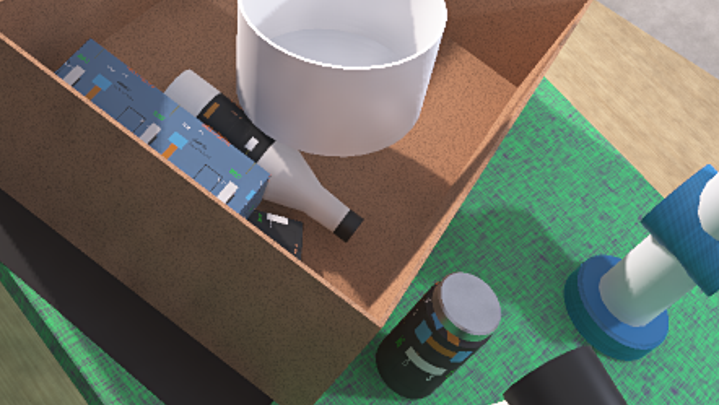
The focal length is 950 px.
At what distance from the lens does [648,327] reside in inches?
40.84

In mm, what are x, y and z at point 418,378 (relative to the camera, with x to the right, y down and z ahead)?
(53, 158, 862)

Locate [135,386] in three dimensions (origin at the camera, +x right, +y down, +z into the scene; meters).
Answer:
(-0.186, 0.152, 0.792)

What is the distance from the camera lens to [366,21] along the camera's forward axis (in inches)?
40.15

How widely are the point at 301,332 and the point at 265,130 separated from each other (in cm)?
23.7

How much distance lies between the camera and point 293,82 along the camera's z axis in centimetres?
85.0

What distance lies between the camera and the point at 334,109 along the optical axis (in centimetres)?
86.5

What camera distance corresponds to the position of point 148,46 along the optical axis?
1.016 m

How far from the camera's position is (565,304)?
1.050 metres

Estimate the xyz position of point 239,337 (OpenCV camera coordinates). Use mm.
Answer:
(-101, 114, 806)

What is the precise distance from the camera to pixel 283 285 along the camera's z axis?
2.424ft

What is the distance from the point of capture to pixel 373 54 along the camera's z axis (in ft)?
3.335

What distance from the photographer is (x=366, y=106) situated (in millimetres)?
868
